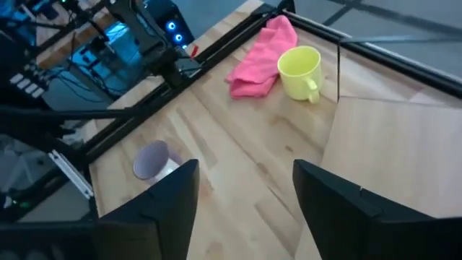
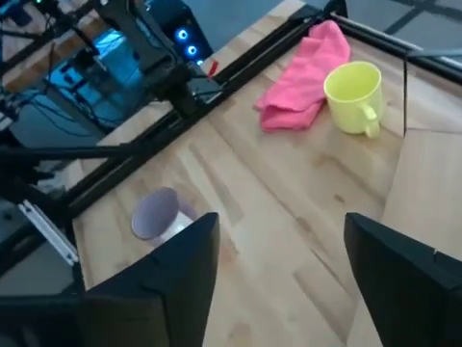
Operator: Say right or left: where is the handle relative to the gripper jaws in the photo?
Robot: Right
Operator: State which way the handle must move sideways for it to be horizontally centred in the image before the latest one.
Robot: Left
